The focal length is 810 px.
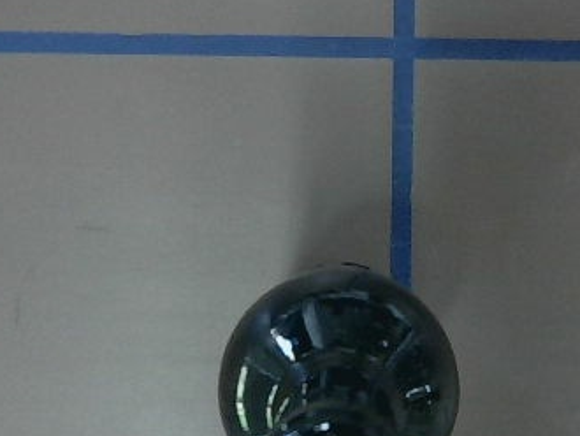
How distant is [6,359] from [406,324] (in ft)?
0.78

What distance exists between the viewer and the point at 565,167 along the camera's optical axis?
15.11 inches

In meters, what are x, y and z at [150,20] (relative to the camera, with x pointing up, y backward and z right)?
(0.091, -0.396, -0.064)

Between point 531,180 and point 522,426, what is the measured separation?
0.395 feet

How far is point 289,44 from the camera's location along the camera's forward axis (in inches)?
15.44

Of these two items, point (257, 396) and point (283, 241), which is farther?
point (283, 241)

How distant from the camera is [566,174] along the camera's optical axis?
38.4cm

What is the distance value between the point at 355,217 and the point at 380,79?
0.216 ft

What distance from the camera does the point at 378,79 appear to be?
390mm

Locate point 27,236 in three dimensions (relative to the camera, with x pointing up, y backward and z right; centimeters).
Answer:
(-0.9, -39.8, -12.3)

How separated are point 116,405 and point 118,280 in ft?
0.20

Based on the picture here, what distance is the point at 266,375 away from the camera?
9.16 inches

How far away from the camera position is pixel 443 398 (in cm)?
24.0

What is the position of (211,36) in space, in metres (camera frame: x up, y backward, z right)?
(0.084, -0.394, -0.036)

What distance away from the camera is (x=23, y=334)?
15.66 inches

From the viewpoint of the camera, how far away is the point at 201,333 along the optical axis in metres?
0.39

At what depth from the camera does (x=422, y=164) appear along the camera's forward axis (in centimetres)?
38.8

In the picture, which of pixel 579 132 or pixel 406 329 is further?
pixel 579 132

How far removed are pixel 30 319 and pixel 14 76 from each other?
0.372ft

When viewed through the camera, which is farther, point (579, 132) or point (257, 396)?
point (579, 132)

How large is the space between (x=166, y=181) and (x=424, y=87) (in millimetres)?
130
